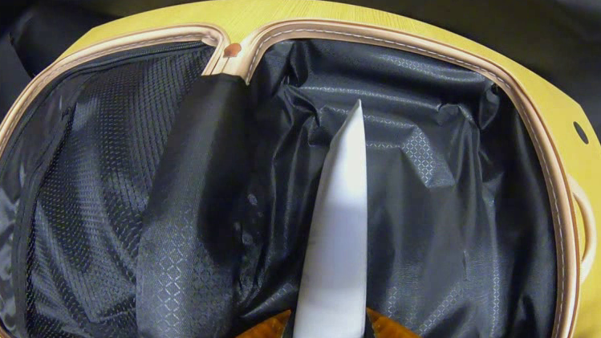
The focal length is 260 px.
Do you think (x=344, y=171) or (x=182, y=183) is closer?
(x=182, y=183)

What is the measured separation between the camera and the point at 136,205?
0.368 feet

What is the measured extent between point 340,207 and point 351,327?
0.07m

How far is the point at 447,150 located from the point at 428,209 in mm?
64

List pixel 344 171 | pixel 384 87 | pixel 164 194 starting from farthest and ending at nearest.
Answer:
pixel 384 87 > pixel 344 171 > pixel 164 194

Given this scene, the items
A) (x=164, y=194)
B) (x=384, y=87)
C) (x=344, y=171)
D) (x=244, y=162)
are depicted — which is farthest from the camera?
(x=384, y=87)

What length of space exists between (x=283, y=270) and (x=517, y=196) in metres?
0.18

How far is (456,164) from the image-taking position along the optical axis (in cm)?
17.9

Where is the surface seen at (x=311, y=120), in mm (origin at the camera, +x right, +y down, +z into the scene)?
(7, -41, 182)

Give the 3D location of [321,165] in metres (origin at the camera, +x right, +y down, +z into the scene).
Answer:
(0.014, -0.003, 0.168)

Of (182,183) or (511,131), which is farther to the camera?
(511,131)

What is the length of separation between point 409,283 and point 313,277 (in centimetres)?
6.7

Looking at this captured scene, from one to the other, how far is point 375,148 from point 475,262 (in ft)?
0.41

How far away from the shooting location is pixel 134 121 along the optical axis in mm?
132

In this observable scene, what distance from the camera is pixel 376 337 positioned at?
0.09 meters

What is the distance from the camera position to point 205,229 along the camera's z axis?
9.2 cm

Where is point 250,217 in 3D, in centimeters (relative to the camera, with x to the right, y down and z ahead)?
(-2.6, 2.8, 12.9)

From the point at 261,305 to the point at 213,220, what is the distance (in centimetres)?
6.6

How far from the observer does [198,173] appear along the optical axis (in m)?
0.10

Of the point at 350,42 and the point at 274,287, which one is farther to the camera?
the point at 350,42

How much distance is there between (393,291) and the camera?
0.433 feet

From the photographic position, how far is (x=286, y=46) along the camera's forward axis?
6.44 inches

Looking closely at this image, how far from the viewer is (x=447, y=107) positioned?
0.20 m
